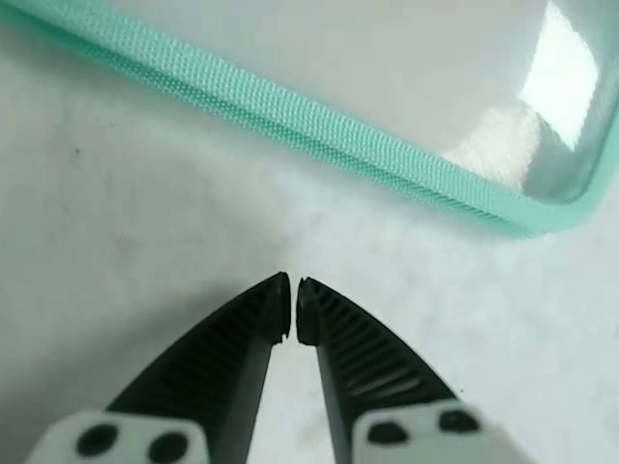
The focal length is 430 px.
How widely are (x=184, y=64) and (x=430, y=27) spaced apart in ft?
0.298

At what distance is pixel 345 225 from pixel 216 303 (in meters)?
0.053

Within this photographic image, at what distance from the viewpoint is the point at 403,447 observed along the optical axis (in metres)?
0.074

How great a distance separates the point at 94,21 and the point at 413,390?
14.2 cm

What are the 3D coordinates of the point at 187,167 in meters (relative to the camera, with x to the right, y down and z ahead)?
(-0.045, -0.022, 0.149)

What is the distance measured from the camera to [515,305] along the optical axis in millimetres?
171

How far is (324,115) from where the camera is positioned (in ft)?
0.500

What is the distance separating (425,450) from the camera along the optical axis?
0.242 ft

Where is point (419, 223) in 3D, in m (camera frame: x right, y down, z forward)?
(0.037, -0.003, 0.162)

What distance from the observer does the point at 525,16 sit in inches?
6.81

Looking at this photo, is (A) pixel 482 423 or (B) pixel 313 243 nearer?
(A) pixel 482 423

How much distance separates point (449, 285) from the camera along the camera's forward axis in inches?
6.53

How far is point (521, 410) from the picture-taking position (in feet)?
0.558

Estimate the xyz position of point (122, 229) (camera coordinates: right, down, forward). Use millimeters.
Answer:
(-65, -1, 144)

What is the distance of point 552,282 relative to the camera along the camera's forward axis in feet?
0.575

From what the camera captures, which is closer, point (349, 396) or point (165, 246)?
point (349, 396)

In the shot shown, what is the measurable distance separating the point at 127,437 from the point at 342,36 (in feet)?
0.467

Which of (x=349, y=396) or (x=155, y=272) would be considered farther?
(x=155, y=272)

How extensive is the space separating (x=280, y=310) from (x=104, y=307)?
0.201ft

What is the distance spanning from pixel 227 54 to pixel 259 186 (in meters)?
0.047

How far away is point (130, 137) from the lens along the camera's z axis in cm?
14.5
